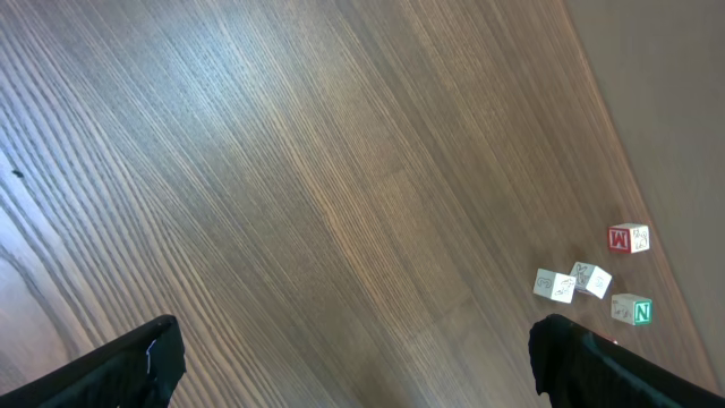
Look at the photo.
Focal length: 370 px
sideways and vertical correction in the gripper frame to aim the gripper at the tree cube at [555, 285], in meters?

right 0.214 meters, down 0.188 meters

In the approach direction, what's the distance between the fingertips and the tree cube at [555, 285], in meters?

0.258 meters

